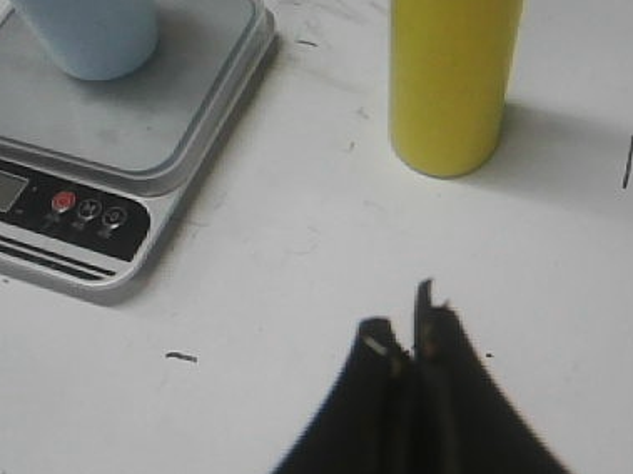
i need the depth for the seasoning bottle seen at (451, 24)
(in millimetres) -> 345 millimetres
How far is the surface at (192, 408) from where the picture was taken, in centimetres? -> 39.8 centimetres
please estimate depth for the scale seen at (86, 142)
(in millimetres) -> 435 millimetres
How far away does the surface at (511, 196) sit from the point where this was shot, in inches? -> 17.5 inches
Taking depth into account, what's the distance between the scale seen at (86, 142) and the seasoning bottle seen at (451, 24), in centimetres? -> 20.2 centimetres
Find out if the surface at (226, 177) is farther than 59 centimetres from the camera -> no
